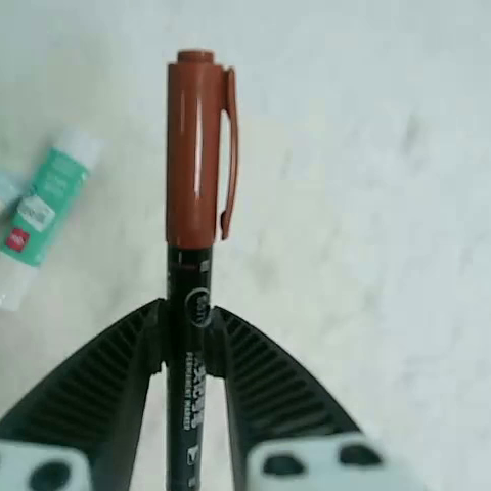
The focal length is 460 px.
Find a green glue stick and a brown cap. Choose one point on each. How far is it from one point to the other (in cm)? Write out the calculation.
Green glue stick: at (43, 210), depth ≈ 19.5 cm
Brown cap: at (199, 86), depth ≈ 10.3 cm
Difference in the image plane ≈ 7.0 cm
Depth difference = 19.5 − 10.3 = 9.2 cm
Total distance = √(difference in the image plane² + depth difference²) = √(7.0² + 9.2²) = 11.6 cm
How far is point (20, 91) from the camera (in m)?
0.213
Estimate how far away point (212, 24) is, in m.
0.219
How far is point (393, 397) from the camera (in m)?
0.226
